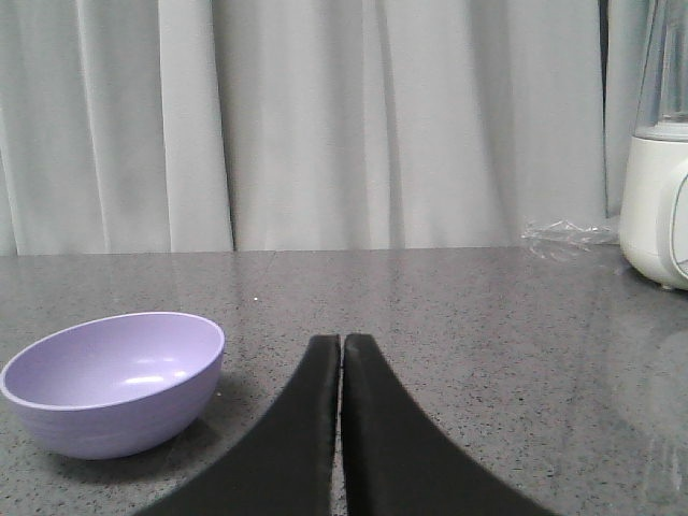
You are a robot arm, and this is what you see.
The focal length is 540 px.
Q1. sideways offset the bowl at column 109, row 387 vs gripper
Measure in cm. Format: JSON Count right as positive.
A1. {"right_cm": -16.4}

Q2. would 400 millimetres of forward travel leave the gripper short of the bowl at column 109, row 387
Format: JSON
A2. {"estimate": false}

